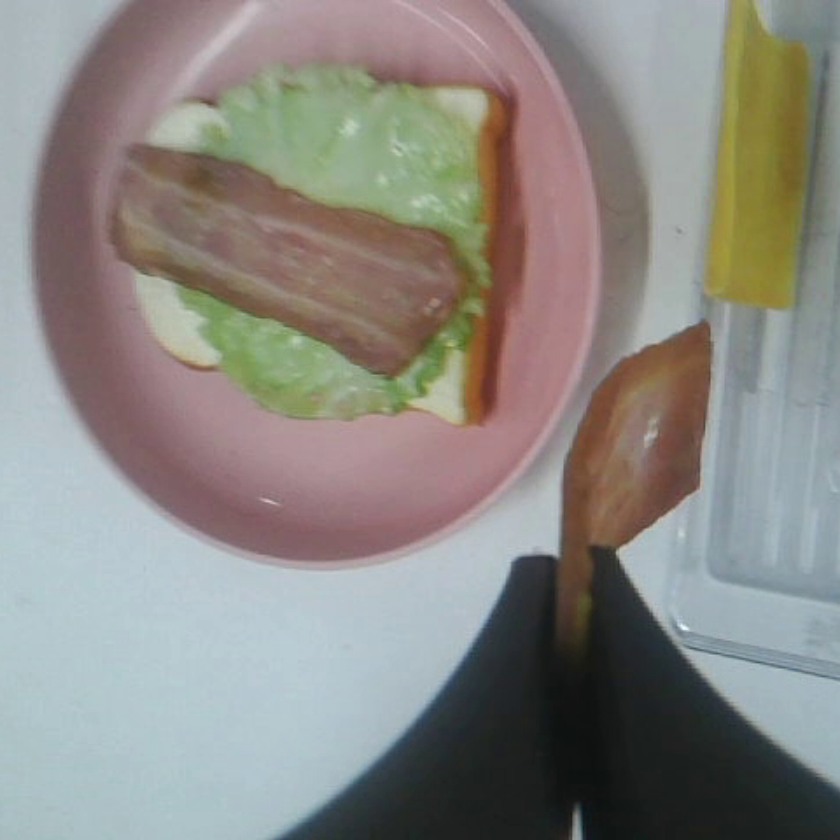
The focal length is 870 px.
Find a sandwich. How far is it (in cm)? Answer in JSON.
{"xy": [301, 223], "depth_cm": 28.5}
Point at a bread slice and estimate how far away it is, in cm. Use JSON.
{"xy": [454, 398], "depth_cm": 28.2}
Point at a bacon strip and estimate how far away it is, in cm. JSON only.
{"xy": [368, 284], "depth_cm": 27.9}
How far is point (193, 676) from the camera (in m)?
0.337
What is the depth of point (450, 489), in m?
0.295
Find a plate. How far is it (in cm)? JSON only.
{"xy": [275, 489], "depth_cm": 31.5}
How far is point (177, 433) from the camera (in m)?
0.321
